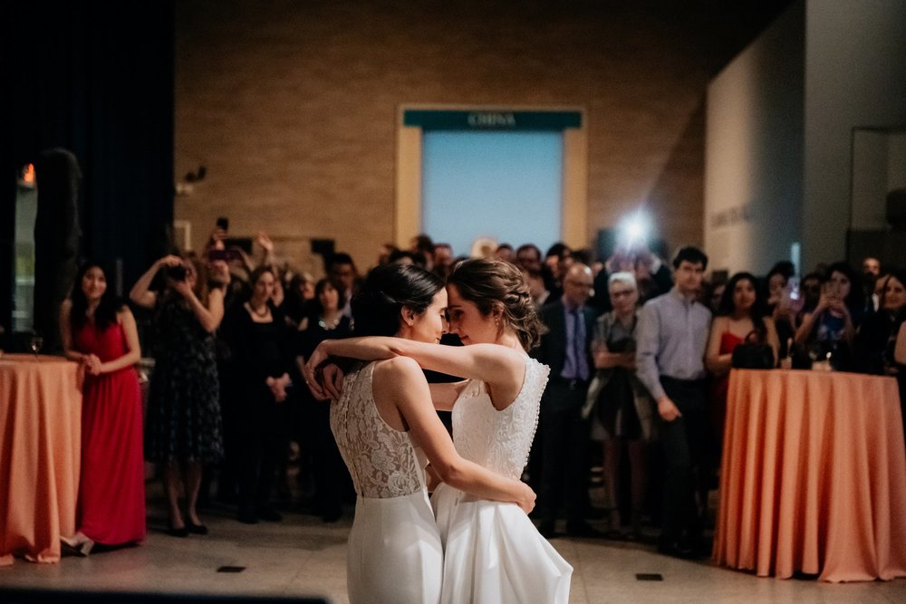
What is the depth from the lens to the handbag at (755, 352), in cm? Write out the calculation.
Opposite edges: (731, 357), (774, 357)
Physical size across the view ≈ 21.4 cm
Size in the image = 774 - 731 = 43 px
Focal length ≈ 1100 px
Distance = focal length * physical size / size in the image = 1100 * 21.4 / 43 = 547.4 cm
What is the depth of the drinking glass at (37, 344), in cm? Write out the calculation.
Opposite edges: (37, 333), (33, 354)
Physical size across the view ≈ 11.4 cm
Size in the image = sqrt((37 - 33)^2 + (354 - 333)^2) = 21 px
Distance = focal length * physical size / size in the image = 1100 * 11.4 / 21 = 597.1 cm
